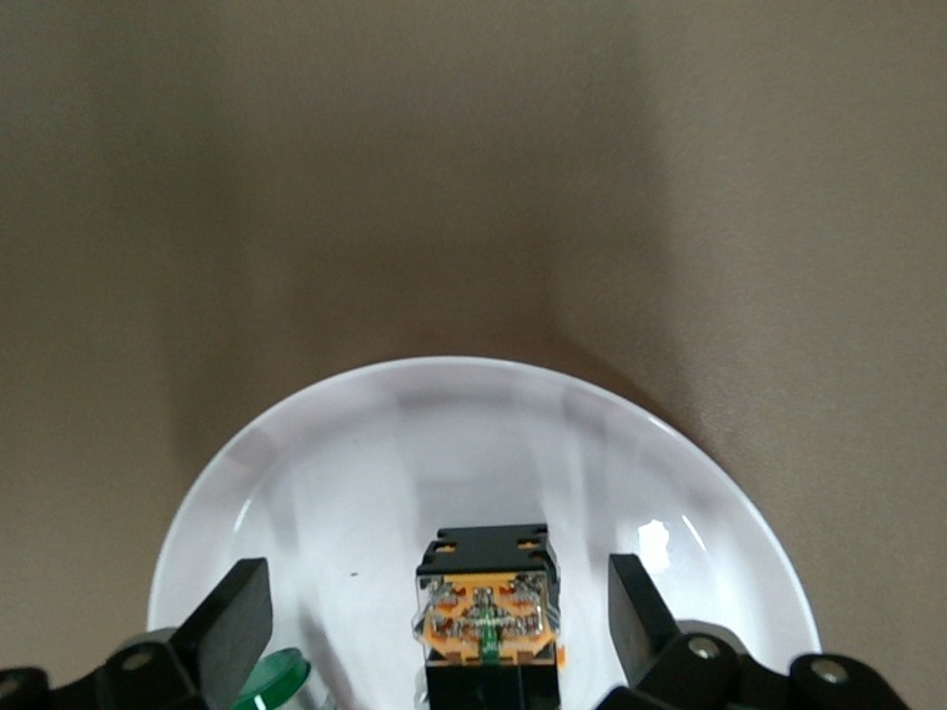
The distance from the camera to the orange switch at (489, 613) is 13.4 centimetres.
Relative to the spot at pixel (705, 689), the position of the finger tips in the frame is higher.
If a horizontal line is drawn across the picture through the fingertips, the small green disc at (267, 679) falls below it.
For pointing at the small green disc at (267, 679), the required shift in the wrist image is down.
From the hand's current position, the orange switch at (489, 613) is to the right.
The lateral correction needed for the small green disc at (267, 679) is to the left.
